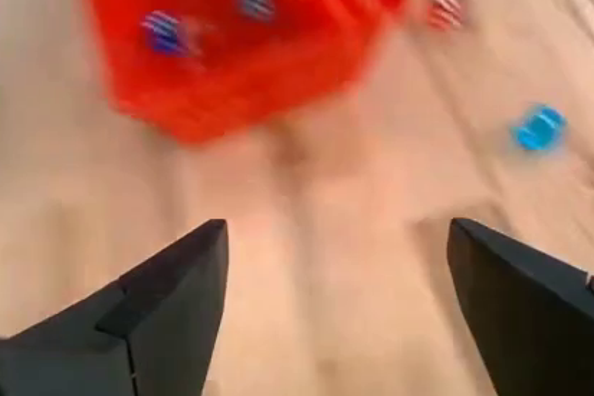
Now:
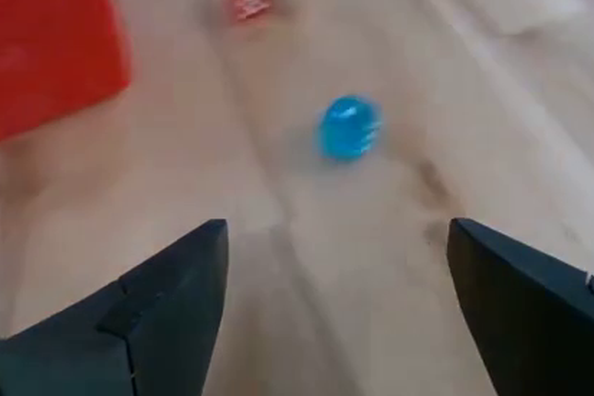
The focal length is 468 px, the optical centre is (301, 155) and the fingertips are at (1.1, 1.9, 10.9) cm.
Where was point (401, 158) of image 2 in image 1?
[577, 153]
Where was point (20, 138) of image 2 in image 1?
[277, 118]
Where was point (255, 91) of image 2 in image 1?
[457, 90]
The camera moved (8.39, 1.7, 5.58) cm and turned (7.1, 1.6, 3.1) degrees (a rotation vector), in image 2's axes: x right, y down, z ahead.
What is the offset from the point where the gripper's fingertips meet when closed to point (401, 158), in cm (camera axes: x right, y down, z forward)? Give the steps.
Match in image 1: (577, 153)
Lens distortion: small
With the camera's turn undone = (577, 153) rotated by (-7.1, -1.6, -3.1) degrees = (562, 196)
Shift in x = 562 - 401 = 161 px
Pixels from centre = 562 - 301 = 261 px
Depth = (focal length × move right - pixels from centre × move ahead) / shift = (468 × 8.39 - 261 × 5.58) / 161 = (3926.52 - 1456.38) / 161 = 2470.14 / 161 = 15.3 cm
Right of the camera = (x - centre x) × depth / focal length = (401 - 301) × 15.3 / 468 = 3.3 cm
Down from the camera = (y - centre y) × depth / focal length = (158 - 155) × 15.3 / 468 = 0.1 cm
Offset = (right, down, depth) - fingertips = (3.3, 0.1, 15.3) - (1.1, 1.9, 10.9) = (2.2, -1.8, 4.4) cm
Is that point where the fingertips would close? no
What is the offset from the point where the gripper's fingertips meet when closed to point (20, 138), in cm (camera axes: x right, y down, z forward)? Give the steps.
Match in image 1: (277, 118)
Lens distortion: small
With the camera's turn undone = (277, 118) rotated by (-7.1, -1.6, -3.1) degrees = (264, 178)
Shift in x = 264 - 20 = 244 px
Pixels from centre = 264 - 301 = -37 px
Depth = (focal length × move right - pixels from centre × move ahead) / shift = (468 × 8.39 - (-37) × 5.58) / 244 = (3926.52 - (-206.46)) / 244 = 4132.98 / 244 = 16.9 cm
Right of the camera = (x - centre x) × depth / focal length = (20 - 301) × 16.9 / 468 = -10.1 cm
Down from the camera = (y - centre y) × depth / focal length = (138 - 155) × 16.9 / 468 = -0.6 cm
Offset = (right, down, depth) - fingertips = (-10.1, -0.6, 16.9) - (1.1, 1.9, 10.9) = (-11.2, -2.5, 6.0) cm
Is that point where the fingertips would close? no
